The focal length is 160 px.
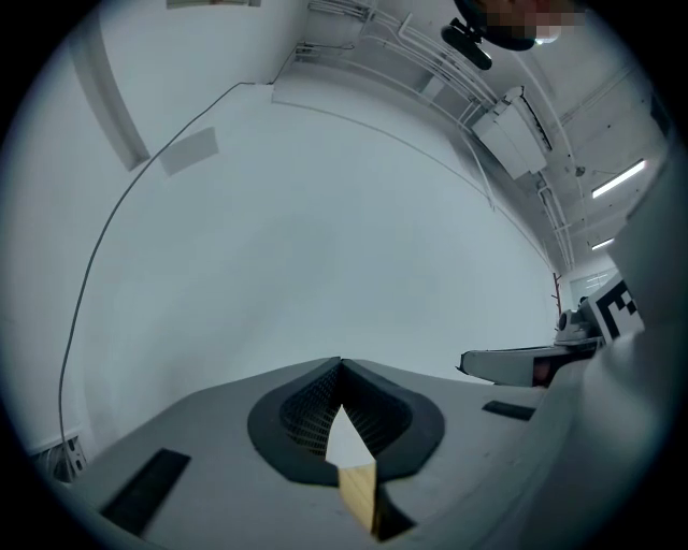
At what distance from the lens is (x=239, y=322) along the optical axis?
12.52 inches

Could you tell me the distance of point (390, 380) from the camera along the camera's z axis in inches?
2.91

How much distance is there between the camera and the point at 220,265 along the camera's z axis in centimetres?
33.4

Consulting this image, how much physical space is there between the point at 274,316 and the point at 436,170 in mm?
1076

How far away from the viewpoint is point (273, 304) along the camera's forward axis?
35.2cm

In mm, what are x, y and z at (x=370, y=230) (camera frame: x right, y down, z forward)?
(88, -140, 489)

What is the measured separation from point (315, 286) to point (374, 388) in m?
0.334

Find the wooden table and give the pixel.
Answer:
(360, 497)

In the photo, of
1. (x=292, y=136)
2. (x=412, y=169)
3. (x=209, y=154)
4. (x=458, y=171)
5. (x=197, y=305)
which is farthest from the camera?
(x=458, y=171)

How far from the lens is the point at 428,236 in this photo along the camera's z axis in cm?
57.0

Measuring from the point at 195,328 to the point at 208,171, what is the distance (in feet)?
1.532

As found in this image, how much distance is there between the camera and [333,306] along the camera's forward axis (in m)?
0.394

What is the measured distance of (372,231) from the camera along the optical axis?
1.609 feet

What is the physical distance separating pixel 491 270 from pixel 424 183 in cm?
58.1

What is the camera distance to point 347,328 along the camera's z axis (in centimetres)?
39.1

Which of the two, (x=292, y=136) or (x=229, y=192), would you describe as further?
(x=292, y=136)

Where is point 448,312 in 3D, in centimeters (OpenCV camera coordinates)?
(37.7, 12.9, 50.7)

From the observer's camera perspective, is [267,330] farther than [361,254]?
No
